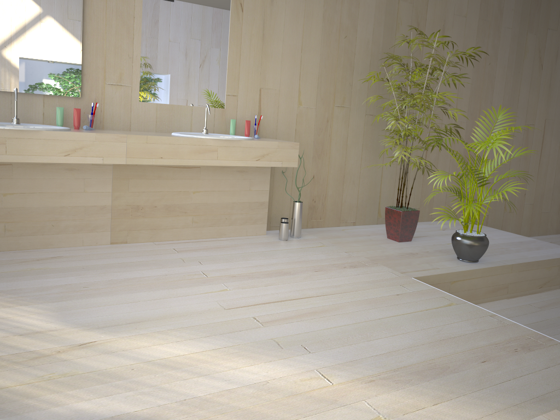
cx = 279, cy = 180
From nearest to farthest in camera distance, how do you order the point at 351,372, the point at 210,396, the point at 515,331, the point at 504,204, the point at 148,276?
the point at 210,396 → the point at 351,372 → the point at 515,331 → the point at 148,276 → the point at 504,204

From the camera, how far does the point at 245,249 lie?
3.44 metres

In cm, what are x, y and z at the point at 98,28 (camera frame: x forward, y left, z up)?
(320, 120, 101)

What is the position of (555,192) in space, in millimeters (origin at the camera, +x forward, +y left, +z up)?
(6060, -3454, -148)

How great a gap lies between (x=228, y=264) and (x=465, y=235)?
5.59 ft

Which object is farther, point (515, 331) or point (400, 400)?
point (515, 331)

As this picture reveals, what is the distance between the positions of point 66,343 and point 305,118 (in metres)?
2.70

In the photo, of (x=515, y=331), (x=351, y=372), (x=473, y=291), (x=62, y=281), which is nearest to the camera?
(x=351, y=372)

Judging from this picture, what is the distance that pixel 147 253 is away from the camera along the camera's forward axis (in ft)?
10.4

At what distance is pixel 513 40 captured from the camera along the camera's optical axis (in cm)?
526

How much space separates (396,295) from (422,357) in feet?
2.39

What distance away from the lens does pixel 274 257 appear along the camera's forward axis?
10.8 feet

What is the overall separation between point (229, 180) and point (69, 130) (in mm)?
1243

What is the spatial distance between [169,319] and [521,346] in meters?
1.58

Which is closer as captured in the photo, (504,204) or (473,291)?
(473,291)

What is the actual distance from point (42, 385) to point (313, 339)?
104cm

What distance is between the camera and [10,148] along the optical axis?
2578mm

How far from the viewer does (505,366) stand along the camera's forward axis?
77.2 inches

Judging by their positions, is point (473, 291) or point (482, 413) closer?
point (482, 413)

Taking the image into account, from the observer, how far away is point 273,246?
357 centimetres

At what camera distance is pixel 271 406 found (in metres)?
1.57

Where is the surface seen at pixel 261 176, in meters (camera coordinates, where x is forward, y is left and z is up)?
(3.80, 0.15, 0.03)

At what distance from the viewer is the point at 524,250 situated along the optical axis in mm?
4005
